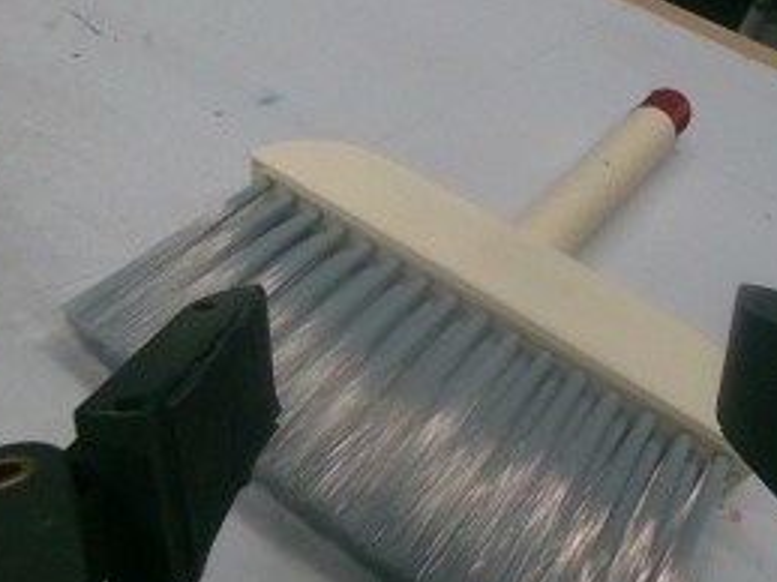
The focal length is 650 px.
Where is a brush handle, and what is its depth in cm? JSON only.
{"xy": [565, 217], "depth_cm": 22.5}
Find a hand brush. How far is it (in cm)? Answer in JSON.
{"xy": [496, 448], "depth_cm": 15.0}
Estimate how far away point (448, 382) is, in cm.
15.9
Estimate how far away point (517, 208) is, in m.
0.239
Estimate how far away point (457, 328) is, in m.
0.167
